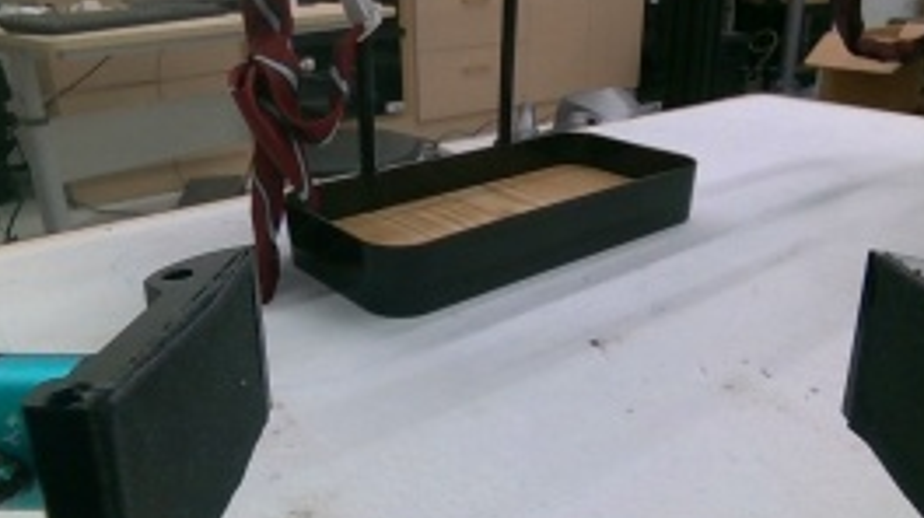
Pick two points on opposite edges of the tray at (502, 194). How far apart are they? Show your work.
Physical size ≈ 19.7 cm
Opposite edges: (300, 265), (689, 178)
Size in pixels = sqrt((689 - 300)^2 + (265 - 178)^2) = 399 px
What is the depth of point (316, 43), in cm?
265.5
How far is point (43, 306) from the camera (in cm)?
31.1
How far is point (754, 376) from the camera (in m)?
0.261
